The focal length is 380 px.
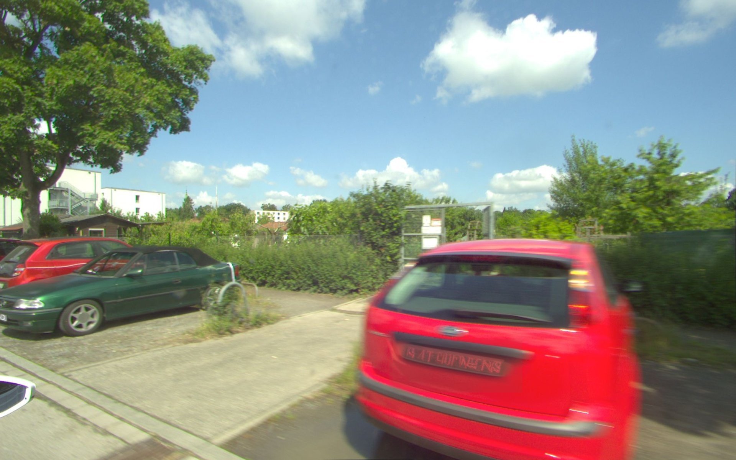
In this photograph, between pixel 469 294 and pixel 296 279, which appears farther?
pixel 296 279

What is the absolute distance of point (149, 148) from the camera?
9073 millimetres

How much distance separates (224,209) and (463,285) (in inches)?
904

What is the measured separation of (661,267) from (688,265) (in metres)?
0.37

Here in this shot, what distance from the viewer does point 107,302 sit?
6.27 meters

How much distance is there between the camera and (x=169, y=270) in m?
7.51

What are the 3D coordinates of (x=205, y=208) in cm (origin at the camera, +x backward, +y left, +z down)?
(-1937, 839, -142)

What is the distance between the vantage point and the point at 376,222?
1114 cm

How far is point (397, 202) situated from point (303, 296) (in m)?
3.82

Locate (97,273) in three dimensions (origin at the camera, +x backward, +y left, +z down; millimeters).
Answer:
(-6552, 4715, 620)

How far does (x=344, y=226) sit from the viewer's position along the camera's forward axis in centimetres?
1222

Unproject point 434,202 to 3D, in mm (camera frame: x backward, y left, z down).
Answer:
(-18227, -3219, -1603)

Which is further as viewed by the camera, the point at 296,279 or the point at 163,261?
the point at 296,279

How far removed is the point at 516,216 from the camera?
30.5m

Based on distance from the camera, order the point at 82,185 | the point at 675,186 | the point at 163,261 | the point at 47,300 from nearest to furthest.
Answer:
the point at 47,300
the point at 163,261
the point at 675,186
the point at 82,185

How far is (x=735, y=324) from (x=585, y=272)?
6121 millimetres

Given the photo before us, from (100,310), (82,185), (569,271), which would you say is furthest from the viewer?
(82,185)

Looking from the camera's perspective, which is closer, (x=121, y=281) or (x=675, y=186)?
(x=121, y=281)

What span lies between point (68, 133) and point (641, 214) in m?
15.2

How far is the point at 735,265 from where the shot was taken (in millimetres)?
6194

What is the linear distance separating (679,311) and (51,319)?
33.1 feet

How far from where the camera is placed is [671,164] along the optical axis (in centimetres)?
1187

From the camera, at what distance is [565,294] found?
315cm
